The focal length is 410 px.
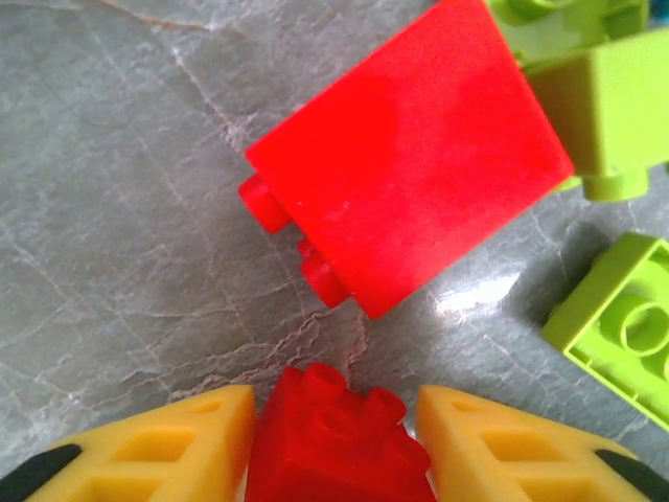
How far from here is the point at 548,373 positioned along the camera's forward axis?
106 millimetres

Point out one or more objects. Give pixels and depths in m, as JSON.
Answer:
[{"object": "bigger red lego", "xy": [408, 146], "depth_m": 0.058}, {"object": "small red lego", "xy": [337, 460], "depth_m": 0.070}, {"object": "counter", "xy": [125, 188], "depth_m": 0.084}]

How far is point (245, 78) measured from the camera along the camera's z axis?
8.2 cm

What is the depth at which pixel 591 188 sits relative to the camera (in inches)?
2.77

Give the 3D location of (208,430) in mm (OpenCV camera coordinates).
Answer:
(-20, 30, 69)

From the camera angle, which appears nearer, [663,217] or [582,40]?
[582,40]

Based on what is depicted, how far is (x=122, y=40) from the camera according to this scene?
0.08 meters

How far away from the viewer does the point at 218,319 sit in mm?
93

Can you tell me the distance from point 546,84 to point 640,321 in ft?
0.22

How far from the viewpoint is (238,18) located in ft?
0.26

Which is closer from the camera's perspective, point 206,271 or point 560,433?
point 560,433

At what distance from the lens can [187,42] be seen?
0.261 ft

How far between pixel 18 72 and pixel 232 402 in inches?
2.96

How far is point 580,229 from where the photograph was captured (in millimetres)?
98

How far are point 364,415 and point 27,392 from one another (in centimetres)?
7.6

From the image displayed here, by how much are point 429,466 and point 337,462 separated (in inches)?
0.72

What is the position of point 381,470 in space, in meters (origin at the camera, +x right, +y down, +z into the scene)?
(0.009, 0.038, 0.071)

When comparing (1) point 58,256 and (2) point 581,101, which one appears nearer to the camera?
(2) point 581,101
